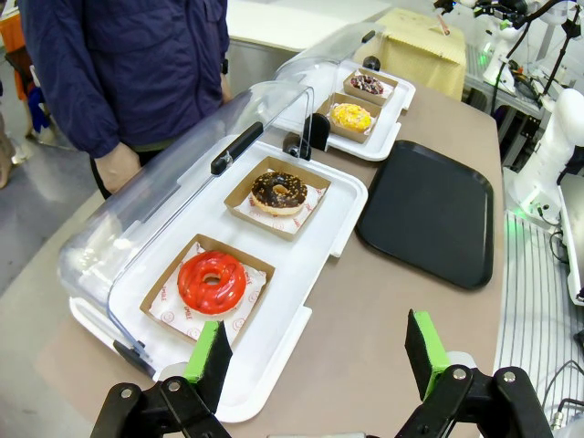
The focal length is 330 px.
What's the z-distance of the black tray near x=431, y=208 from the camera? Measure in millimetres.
610 millimetres
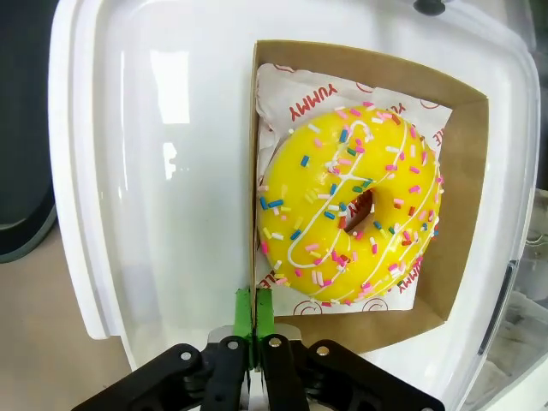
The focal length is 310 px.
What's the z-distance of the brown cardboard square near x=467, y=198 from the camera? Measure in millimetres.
144 millimetres
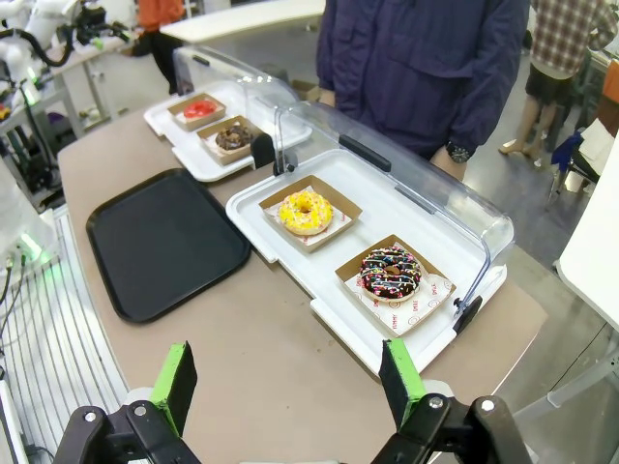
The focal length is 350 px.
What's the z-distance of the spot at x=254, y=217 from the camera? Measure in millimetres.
637 millimetres
